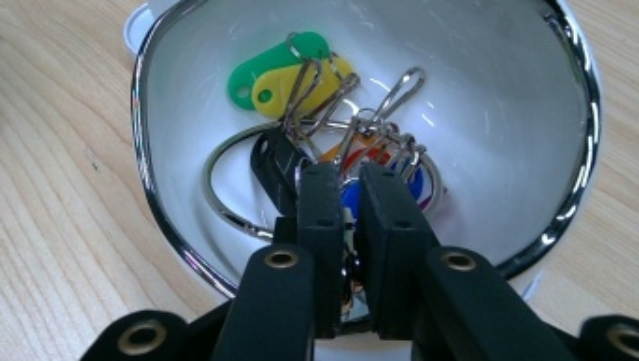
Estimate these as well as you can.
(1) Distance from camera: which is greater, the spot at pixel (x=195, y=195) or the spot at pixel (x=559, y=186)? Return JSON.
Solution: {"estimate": "spot at pixel (x=195, y=195)"}
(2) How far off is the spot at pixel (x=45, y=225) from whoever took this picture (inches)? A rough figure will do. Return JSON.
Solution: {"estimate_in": 7}
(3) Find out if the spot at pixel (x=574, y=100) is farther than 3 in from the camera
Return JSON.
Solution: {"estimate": true}
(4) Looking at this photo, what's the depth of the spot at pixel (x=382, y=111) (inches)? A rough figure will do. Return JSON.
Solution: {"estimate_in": 7}
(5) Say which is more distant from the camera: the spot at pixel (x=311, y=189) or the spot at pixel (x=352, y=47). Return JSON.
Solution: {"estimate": "spot at pixel (x=352, y=47)"}
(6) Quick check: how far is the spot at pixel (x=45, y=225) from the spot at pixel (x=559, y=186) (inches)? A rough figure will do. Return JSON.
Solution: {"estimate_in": 8}
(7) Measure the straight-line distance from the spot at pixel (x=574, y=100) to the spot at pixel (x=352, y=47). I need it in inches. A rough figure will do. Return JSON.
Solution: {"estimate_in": 4}
